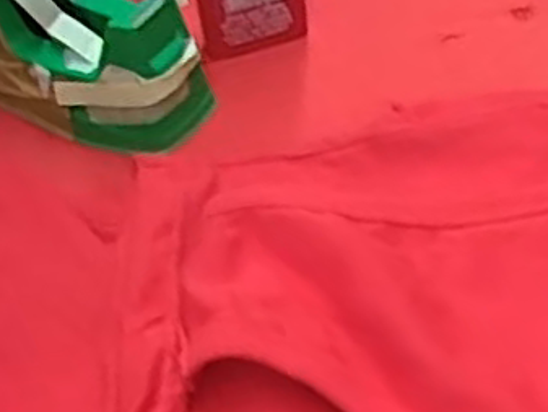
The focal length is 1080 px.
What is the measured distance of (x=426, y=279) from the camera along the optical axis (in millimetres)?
430

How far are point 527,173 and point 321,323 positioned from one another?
0.119 meters

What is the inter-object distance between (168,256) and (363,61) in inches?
6.98

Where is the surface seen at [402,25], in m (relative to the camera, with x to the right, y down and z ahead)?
(0.071, -0.099, 0.591)

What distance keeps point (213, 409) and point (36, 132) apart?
0.227 m

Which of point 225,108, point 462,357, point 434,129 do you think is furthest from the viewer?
point 225,108

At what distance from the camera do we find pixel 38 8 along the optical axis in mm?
521

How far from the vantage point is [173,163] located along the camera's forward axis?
0.498 metres

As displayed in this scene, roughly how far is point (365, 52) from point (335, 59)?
0.017 meters

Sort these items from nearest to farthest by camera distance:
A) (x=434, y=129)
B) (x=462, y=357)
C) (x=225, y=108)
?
1. (x=462, y=357)
2. (x=434, y=129)
3. (x=225, y=108)

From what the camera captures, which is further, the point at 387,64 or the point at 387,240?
the point at 387,64

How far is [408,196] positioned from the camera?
1.504 feet

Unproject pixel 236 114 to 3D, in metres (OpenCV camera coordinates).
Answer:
(-0.019, -0.045, 0.539)

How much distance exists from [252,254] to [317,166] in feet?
0.230

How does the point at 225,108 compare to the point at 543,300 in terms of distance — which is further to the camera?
the point at 225,108

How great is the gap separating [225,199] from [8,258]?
0.311ft

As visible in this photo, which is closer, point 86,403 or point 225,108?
point 86,403

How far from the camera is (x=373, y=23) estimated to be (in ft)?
1.947

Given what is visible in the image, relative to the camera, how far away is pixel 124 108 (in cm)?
52.5

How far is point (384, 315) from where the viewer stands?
16.49 inches

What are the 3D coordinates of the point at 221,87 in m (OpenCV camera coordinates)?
(-0.027, -0.062, 0.562)

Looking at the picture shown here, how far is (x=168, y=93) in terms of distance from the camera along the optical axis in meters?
0.519

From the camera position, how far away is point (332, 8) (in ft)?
1.993
